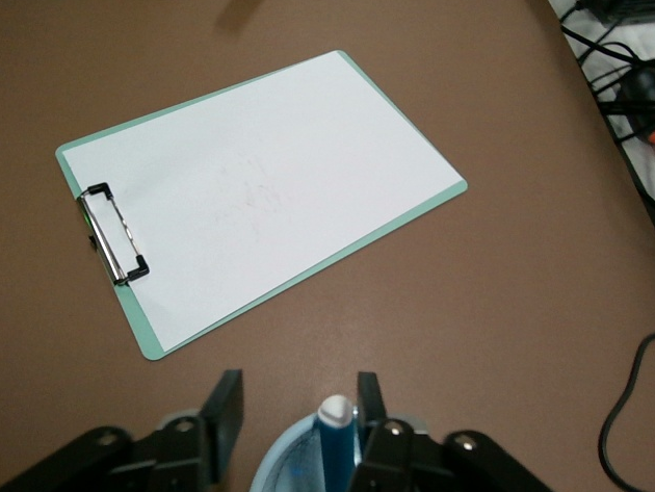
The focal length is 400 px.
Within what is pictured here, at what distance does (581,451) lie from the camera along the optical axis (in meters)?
0.274

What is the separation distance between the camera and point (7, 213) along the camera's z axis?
0.322m

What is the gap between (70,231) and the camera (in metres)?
0.320

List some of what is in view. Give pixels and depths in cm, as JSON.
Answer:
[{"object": "marker", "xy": [335, 444], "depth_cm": 16.6}]

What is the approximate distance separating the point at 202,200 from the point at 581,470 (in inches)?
13.59

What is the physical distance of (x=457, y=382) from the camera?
289 mm

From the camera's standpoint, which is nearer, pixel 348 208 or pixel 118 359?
pixel 118 359

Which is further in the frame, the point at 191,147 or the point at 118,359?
the point at 191,147

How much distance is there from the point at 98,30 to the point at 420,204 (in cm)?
39.6

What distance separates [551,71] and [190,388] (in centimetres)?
51.3

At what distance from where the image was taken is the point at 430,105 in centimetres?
42.6

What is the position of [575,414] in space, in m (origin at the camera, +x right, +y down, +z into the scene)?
(0.178, 0.121, 0.285)

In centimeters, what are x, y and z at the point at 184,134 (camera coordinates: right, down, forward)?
(-13.3, -10.4, 37.5)

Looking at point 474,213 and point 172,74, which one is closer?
point 474,213

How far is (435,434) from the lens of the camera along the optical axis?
0.271 m

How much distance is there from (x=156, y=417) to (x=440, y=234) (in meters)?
0.258

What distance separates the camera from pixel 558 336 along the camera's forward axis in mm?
313

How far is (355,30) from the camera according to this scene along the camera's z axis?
477mm
